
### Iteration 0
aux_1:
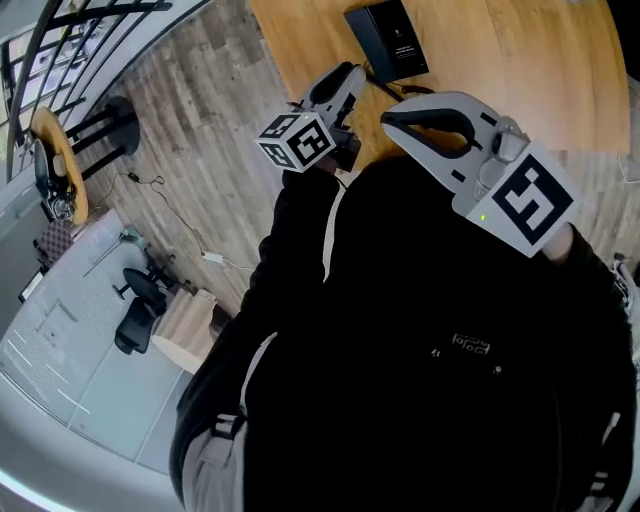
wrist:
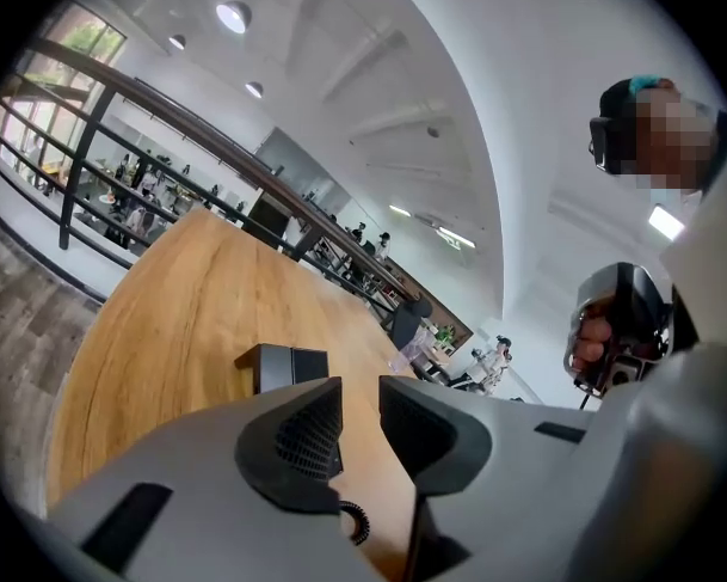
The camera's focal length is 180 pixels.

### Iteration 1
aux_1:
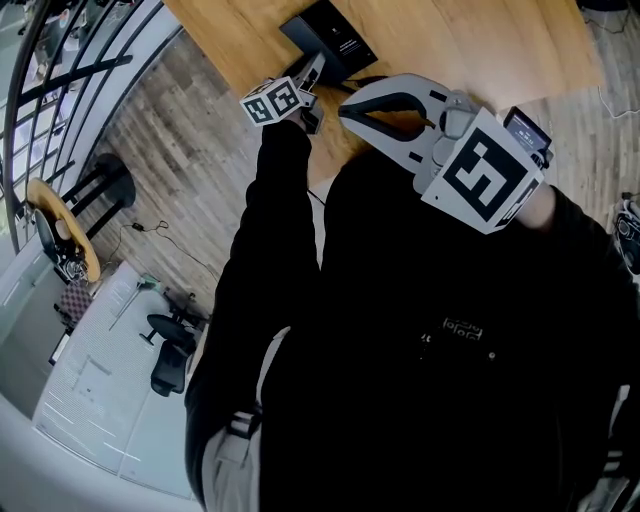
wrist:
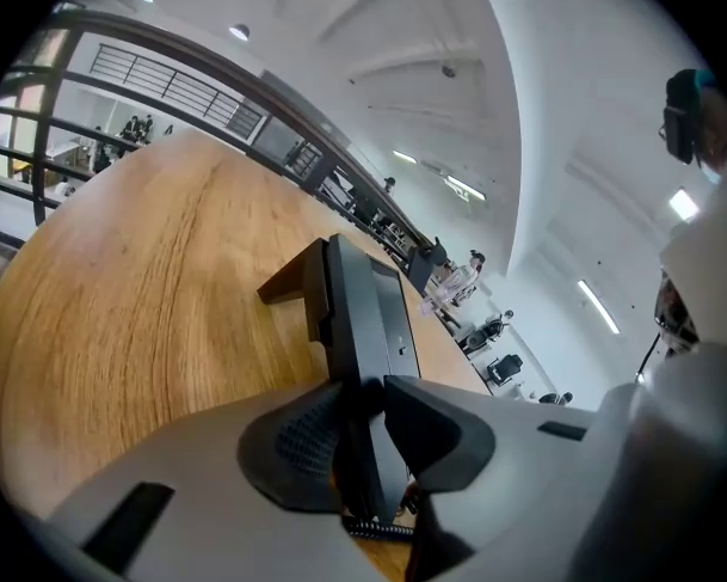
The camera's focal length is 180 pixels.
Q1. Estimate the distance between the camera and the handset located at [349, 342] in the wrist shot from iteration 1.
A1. 9 centimeters

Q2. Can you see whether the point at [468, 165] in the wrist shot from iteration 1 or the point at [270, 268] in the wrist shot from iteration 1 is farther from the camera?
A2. the point at [468, 165] in the wrist shot from iteration 1

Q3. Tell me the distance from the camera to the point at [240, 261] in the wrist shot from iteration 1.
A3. 17 centimeters

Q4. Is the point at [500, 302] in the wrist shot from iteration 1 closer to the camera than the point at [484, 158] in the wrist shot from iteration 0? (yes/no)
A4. no

